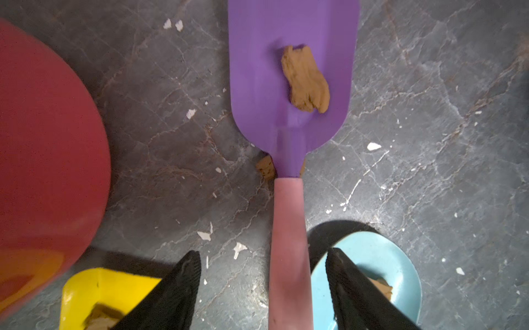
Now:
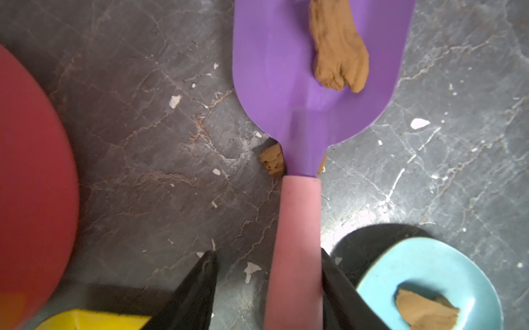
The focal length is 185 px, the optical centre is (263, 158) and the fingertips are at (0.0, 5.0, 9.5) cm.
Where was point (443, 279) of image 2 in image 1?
[383, 265]
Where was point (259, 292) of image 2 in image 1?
[244, 266]
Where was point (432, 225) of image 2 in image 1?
[379, 224]
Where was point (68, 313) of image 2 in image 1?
[93, 270]
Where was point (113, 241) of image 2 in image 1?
[132, 218]
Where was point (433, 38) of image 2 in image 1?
[386, 85]
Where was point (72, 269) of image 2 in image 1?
[97, 238]
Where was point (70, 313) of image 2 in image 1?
[94, 270]
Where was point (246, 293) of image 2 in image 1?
[233, 267]
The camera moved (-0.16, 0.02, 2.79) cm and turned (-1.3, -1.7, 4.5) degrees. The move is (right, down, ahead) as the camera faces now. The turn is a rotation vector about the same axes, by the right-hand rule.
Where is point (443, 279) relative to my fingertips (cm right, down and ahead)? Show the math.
In image 1: (383, 265)
Lens distortion: small
Without the rotation = (383, 265) rotated by (1.3, 1.7, -4.5) degrees = (397, 252)
Shift in x = 397 - 443 = -46 px
Pixels from centre = 397 - 263 = 134 px
Depth = (focal length × move right - pixels from centre × move ahead) / shift = (185 × (-0.16) - 134 × 2.79) / (-46) = (-29.6 - 373.86) / (-46) = -403.46 / (-46) = 8.8 cm
Right of the camera ≈ 8.5 cm
Down from the camera ≈ 5.4 cm
Offset = (right, down, depth) - fingertips = (8.5, 5.4, 8.8) - (0.0, 5.0, 9.5) = (8.5, 0.4, -0.7) cm
Between the fingers? no
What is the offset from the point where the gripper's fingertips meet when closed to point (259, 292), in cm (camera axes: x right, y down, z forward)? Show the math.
In image 1: (244, 266)
Lens distortion: small
Without the rotation = (244, 266) rotated by (1.3, 1.7, -4.5) degrees = (258, 261)
Shift in y = 261 - 292 = -31 px
Pixels from centre = 261 - 158 = 103 px
Depth = (focal length × move down - pixels from centre × move ahead) / shift = (185 × 0.02 - 103 × 2.79) / (-31) = (3.7 - 287.37) / (-31) = -283.67 / (-31) = 9.2 cm
Right of the camera ≈ -0.2 cm
Down from the camera ≈ 6.2 cm
Offset = (right, down, depth) - fingertips = (-0.2, 6.2, 9.2) - (0.0, 5.0, 9.5) = (-0.2, 1.2, -0.3) cm
Between the fingers? yes
